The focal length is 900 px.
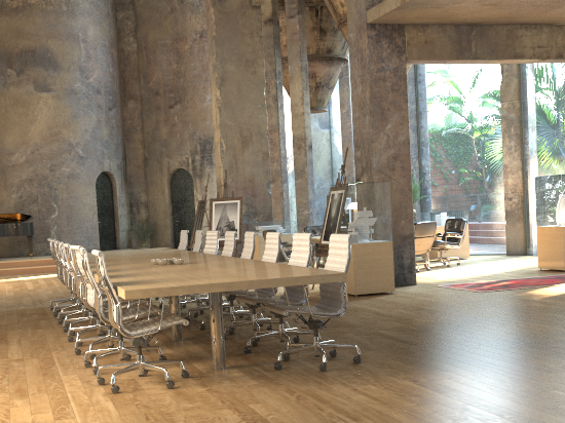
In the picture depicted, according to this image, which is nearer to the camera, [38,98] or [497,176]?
[38,98]

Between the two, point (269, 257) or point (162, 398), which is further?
point (269, 257)

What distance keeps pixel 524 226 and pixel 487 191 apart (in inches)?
802

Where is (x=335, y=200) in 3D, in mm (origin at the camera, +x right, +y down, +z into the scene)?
(3013, -588, 51471)

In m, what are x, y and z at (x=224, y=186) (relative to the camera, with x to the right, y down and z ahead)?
(-1.17, -0.50, 18.33)

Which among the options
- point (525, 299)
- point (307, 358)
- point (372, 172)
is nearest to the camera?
point (307, 358)

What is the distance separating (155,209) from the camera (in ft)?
89.6

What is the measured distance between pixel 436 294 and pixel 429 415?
22.7 ft

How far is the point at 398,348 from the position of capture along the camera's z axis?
7.66 metres

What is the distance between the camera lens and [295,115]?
19454mm

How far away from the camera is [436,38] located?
13591 millimetres

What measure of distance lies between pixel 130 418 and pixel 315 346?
1.98 meters

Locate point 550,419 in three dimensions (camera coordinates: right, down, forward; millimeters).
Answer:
(1483, 1152, 4932)

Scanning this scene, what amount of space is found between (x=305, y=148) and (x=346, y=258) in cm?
1251

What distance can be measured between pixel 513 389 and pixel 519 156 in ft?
44.8

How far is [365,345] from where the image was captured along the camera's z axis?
7933 mm

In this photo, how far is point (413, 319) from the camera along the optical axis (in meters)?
9.49

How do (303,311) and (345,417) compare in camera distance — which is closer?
(345,417)

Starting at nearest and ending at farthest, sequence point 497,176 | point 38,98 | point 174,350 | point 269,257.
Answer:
point 174,350
point 269,257
point 38,98
point 497,176

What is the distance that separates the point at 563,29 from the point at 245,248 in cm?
720

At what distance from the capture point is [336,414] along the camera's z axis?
535cm

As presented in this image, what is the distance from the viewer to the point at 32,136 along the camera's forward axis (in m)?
24.8

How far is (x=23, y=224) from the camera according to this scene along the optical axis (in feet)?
76.7
